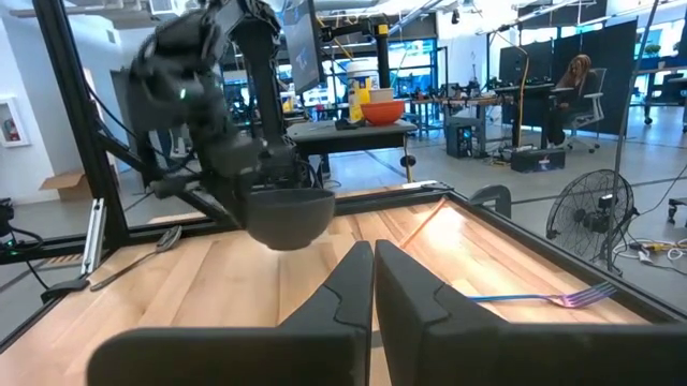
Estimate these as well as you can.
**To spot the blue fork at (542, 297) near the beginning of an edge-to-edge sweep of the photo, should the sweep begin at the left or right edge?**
right

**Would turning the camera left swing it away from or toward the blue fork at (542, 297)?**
away from

